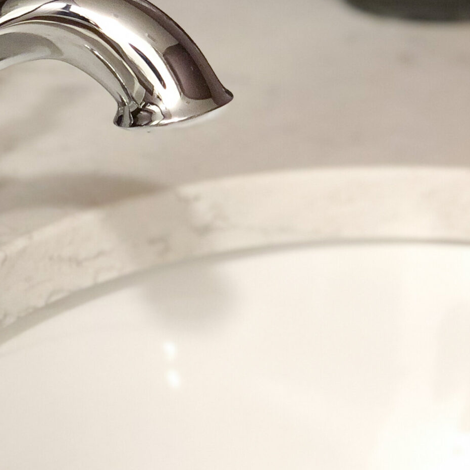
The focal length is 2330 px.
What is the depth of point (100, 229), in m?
0.809
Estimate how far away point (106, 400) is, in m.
0.791
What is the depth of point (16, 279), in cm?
78.1
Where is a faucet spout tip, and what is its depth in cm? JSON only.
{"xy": [170, 116], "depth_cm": 66.2}
